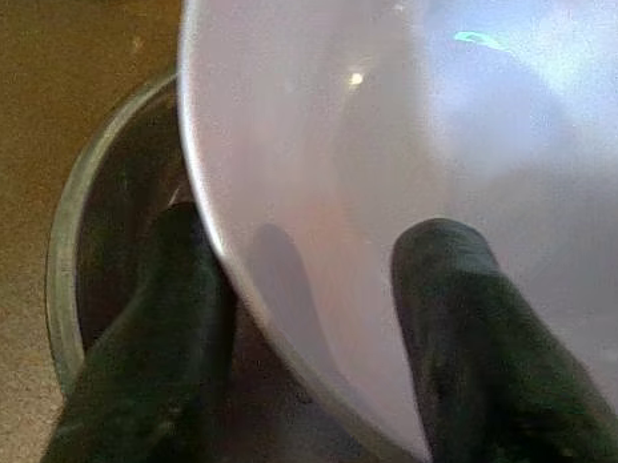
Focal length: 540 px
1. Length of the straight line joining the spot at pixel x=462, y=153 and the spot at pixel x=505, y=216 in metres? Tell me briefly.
approx 0.020 m
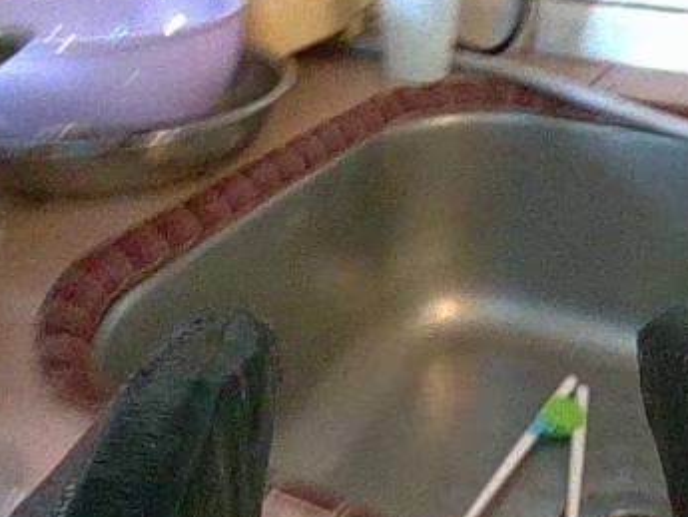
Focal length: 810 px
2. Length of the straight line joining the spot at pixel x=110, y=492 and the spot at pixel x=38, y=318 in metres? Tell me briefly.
approx 0.227 m
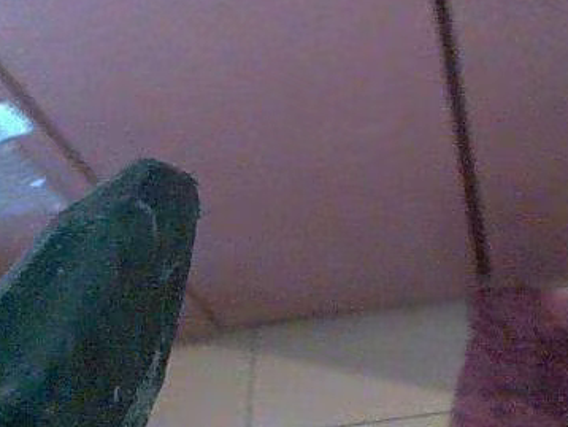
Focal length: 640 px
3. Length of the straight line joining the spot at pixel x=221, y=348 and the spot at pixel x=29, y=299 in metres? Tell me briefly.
approx 0.887 m
